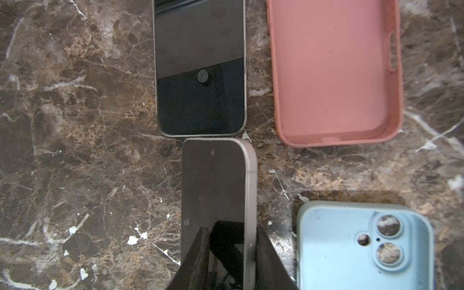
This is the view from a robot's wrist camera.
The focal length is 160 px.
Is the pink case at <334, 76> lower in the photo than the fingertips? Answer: nope
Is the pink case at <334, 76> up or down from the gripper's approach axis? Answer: up
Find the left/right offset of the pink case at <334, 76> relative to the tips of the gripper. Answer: 71 millimeters right
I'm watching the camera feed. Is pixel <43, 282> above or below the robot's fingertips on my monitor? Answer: below
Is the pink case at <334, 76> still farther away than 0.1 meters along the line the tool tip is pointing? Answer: nope
